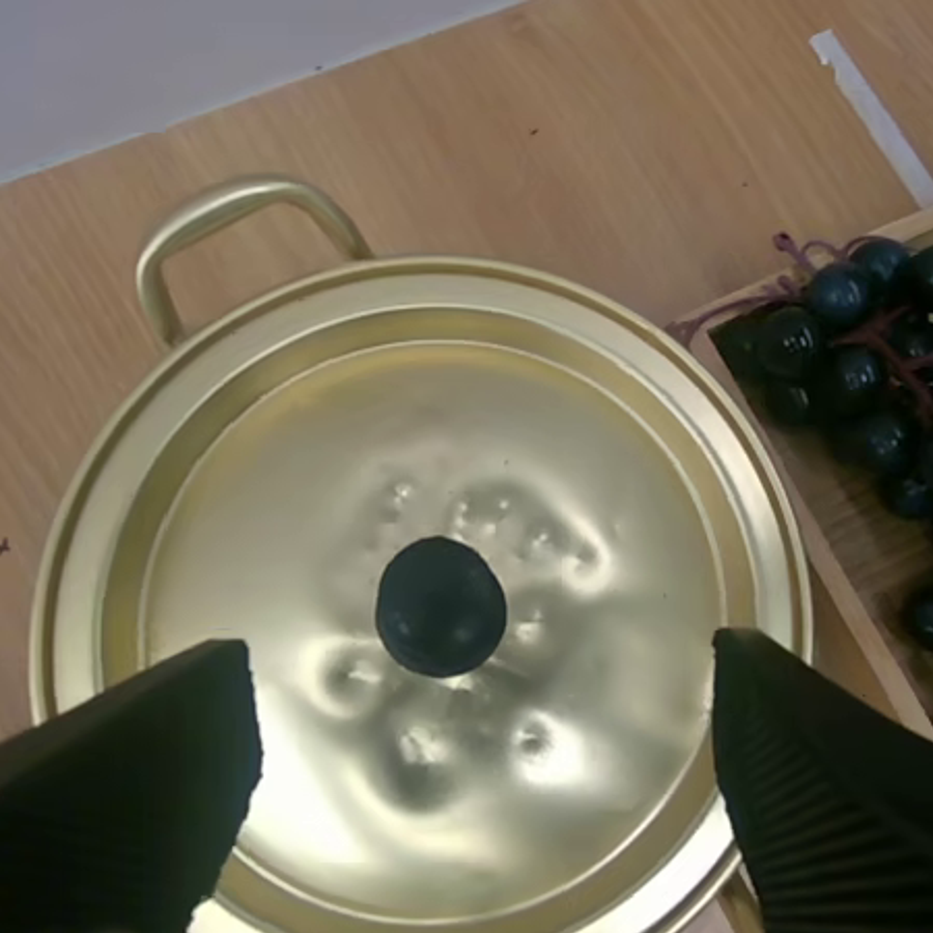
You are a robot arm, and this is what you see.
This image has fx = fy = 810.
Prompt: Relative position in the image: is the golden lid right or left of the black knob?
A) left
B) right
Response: B

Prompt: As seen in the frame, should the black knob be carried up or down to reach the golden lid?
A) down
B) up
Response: B

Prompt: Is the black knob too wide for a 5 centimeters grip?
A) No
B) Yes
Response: A

